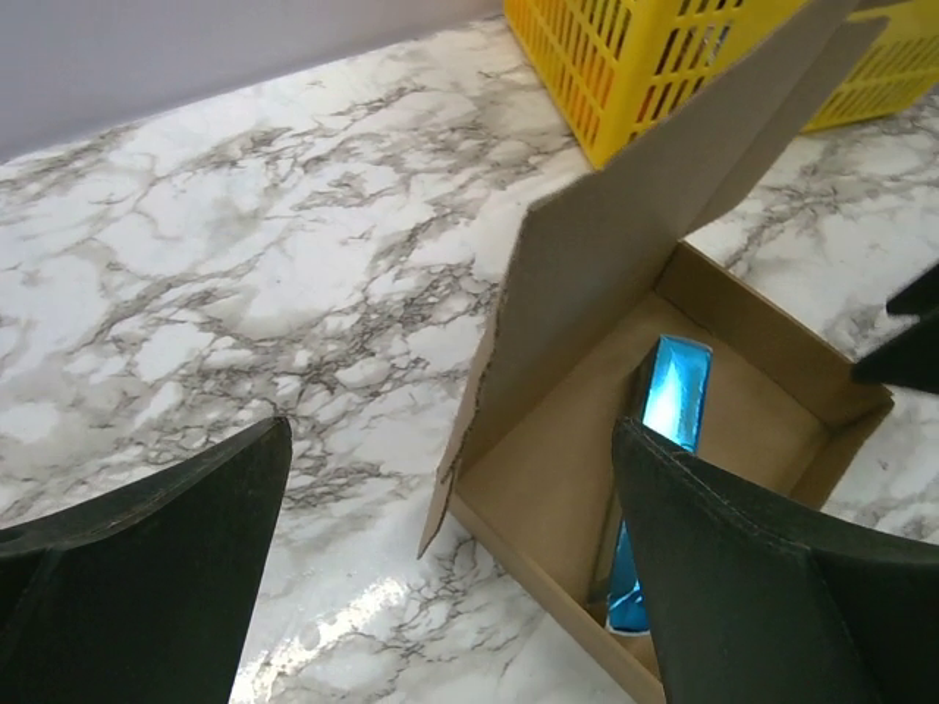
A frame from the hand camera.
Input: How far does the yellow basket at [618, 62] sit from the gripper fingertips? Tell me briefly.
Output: 394 mm from the fingertips.
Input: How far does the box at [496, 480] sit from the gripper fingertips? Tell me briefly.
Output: 262 mm from the fingertips.
